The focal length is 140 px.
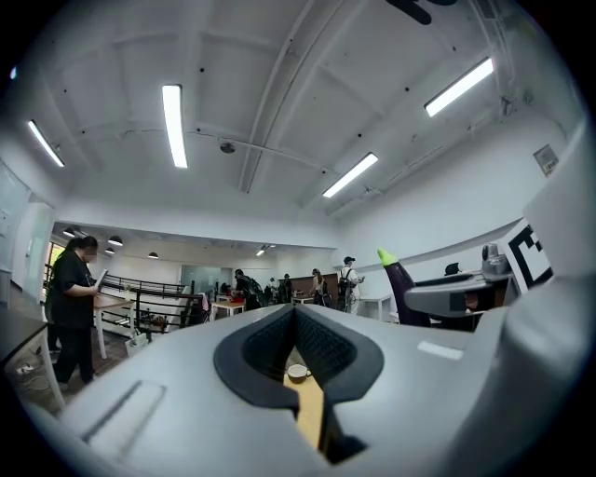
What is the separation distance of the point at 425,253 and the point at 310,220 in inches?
122.00

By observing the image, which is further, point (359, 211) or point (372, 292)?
point (359, 211)

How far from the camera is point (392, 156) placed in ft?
7.964

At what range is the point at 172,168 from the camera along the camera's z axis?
2478 millimetres

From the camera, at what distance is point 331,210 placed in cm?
438.2

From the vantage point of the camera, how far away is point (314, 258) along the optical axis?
5.894m

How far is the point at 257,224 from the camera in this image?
3355 millimetres

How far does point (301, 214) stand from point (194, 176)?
3.046m

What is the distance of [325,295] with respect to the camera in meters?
4.208

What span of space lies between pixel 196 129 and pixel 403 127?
12.236ft

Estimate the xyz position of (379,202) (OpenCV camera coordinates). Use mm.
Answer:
(2270, -918, 3417)

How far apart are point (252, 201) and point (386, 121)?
334.7cm

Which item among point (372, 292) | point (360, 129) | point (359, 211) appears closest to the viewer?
point (360, 129)

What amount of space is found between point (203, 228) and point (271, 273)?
4102mm

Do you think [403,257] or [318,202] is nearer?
[403,257]

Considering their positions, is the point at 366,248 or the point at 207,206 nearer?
the point at 207,206

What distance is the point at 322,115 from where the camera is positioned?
1857 mm

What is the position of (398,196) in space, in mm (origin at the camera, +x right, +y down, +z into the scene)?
(2558, -1010, 2982)

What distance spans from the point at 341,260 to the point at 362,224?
1322 millimetres

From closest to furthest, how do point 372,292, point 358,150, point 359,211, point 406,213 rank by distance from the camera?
point 358,150, point 406,213, point 372,292, point 359,211

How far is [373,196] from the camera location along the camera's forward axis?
357.5 cm

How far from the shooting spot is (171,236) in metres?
2.441

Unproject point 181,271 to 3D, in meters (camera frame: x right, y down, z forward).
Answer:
(-4.735, 1.456, 4.802)
